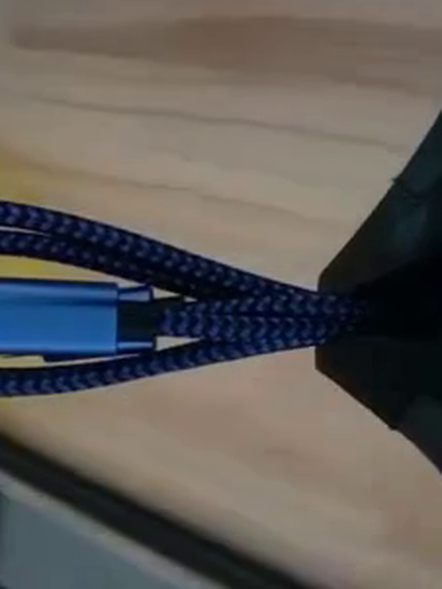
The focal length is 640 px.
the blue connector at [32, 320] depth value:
9.2 cm
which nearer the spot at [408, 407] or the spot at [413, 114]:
the spot at [408, 407]
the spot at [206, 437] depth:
36.1 cm
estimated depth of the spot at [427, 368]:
6.6 cm
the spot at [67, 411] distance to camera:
41.7 cm
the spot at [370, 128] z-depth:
30.3 cm
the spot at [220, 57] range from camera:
34.2 cm
